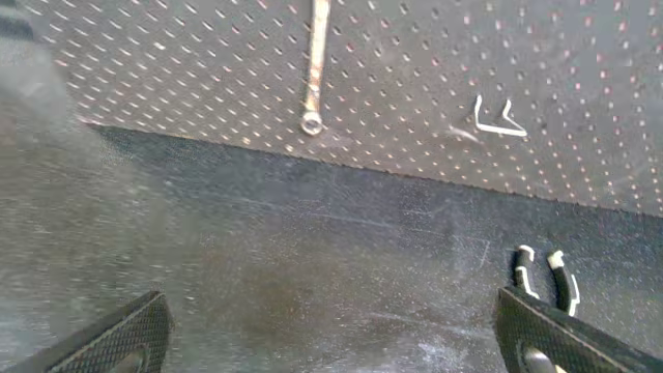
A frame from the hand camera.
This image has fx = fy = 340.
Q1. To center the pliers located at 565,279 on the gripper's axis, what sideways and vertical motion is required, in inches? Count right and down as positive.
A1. 9, 6

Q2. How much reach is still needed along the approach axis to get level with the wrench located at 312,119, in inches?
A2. 11

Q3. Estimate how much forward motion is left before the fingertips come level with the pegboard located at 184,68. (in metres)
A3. 0.28

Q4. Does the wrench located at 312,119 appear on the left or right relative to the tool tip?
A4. left

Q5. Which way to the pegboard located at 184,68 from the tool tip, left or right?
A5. left

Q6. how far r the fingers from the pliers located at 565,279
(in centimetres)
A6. 35

